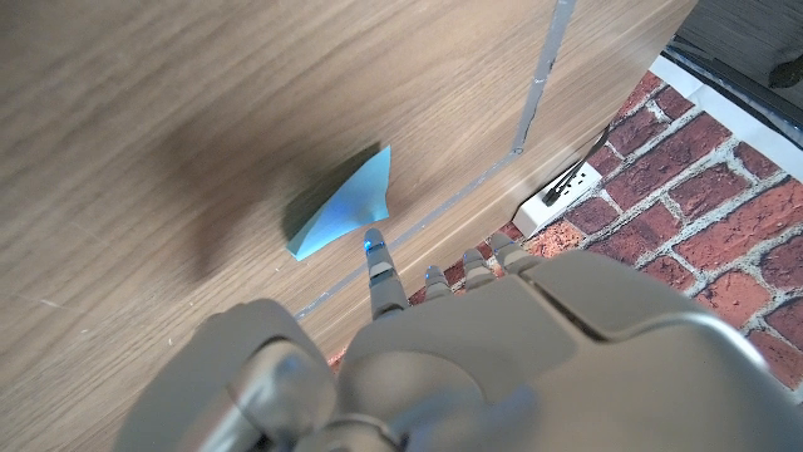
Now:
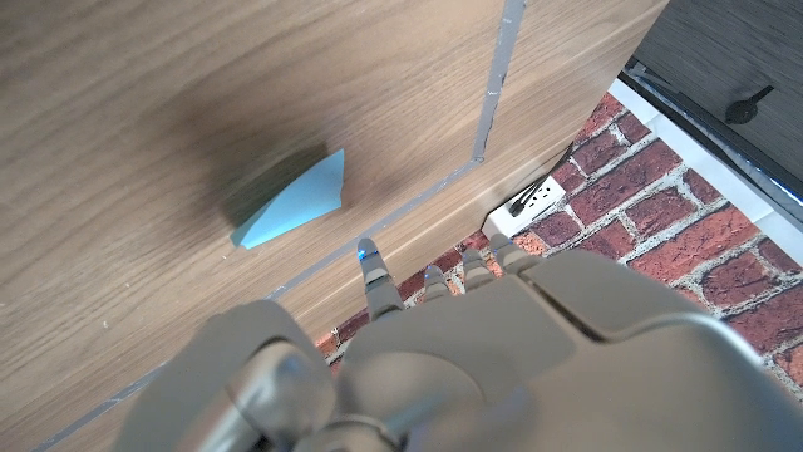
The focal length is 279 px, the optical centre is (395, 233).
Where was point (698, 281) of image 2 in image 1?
[755, 263]
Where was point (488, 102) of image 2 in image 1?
[534, 90]
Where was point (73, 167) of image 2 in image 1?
[150, 196]
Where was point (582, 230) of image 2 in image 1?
[621, 215]
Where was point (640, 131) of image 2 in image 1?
[682, 105]
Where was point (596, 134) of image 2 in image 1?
[632, 113]
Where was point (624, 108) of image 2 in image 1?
[662, 82]
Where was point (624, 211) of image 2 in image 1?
[666, 192]
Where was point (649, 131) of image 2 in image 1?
[692, 104]
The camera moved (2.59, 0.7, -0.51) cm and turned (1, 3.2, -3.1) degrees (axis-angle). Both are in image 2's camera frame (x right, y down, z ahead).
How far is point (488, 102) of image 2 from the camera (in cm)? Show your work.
Match in image 1: (534, 90)
Lens distortion: small, but non-square pixels can throw off triangulation
Depth by eye ≈ 24.4 cm
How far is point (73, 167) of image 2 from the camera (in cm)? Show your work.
Match in image 1: (150, 196)
Lens distortion: small
Corrected for the turn = (150, 196) rotated by (-1, -3.2, 3.1) degrees = (124, 185)
Shift in x = 124 - 73 = 51 px
Pixels from centre = 124 - 395 = -271 px
Depth = (focal length · move right - pixels from centre · move ahead) / shift = (279 · 2.59 - (-271) · (-0.51)) / 51 = (722.61 - 138.21) / 51 = 584.4 / 51 = 11.5 cm
